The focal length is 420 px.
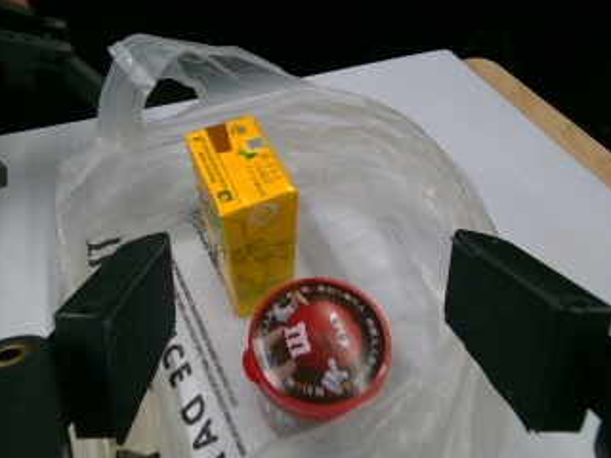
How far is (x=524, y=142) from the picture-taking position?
1.299 feet

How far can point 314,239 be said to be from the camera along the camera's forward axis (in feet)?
1.026

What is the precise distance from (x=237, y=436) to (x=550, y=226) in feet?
0.909

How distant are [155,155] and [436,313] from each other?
0.222m

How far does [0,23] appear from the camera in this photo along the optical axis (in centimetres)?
26.1

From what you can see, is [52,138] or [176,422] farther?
[52,138]

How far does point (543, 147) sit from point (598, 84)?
4.143 feet

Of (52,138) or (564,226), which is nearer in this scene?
(564,226)

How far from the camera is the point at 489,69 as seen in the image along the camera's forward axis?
510 mm

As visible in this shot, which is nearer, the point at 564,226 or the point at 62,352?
the point at 62,352

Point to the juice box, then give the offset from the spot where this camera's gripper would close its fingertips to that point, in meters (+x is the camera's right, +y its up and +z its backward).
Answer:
(245,208), offset (-0.029, 0.018, -0.080)

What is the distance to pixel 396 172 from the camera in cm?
26.2

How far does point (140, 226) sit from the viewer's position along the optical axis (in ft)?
0.980

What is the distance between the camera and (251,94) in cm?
26.9

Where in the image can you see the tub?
(317,348)

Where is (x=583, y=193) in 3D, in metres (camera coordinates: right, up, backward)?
(0.228, 0.029, -0.357)

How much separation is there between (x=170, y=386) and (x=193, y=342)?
0.097 feet

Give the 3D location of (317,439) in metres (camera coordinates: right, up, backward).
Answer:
(0.005, -0.083, -0.162)

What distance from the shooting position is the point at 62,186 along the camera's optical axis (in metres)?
0.237
